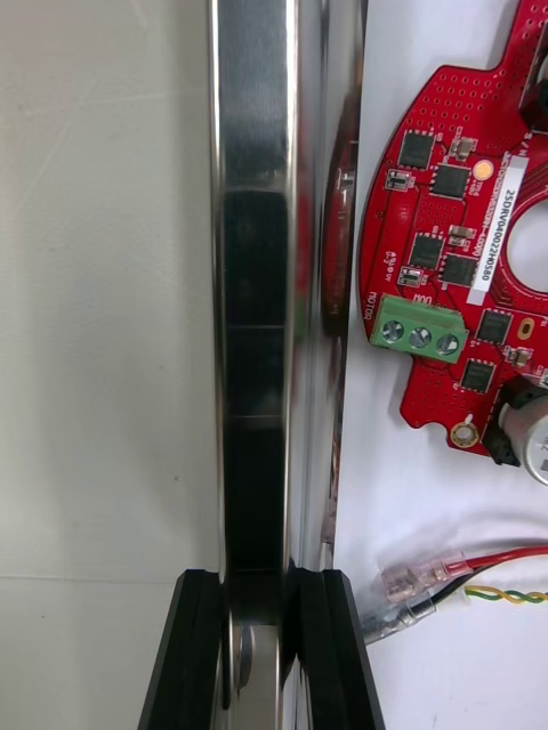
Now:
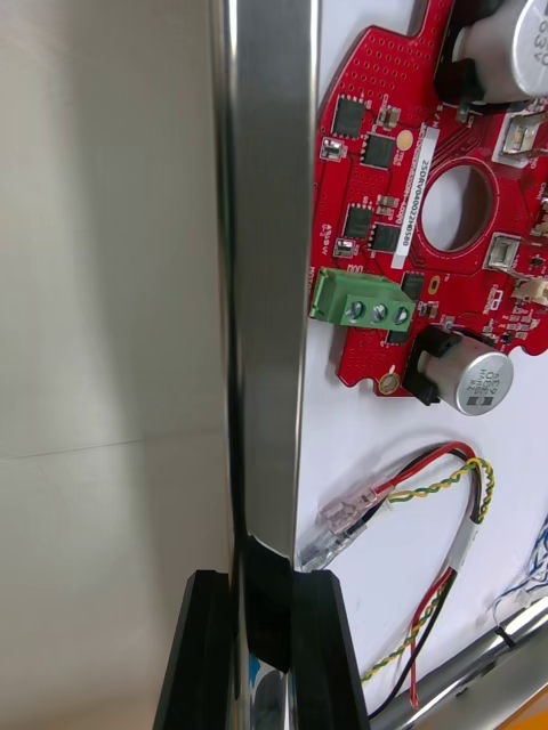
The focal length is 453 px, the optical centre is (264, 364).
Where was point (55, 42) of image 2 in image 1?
out of view
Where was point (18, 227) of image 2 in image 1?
out of view
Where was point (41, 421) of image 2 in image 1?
out of view
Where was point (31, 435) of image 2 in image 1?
out of view
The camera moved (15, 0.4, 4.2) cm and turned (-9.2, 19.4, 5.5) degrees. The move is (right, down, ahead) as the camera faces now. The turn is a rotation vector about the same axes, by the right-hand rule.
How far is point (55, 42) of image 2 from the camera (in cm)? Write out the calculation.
Same point in image 1: out of view, so can't triangulate
Estimated depth ≈ 8.5 cm
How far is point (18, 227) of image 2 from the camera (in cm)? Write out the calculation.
Same point in image 1: out of view, so can't triangulate
Estimated depth ≈ 9.6 cm
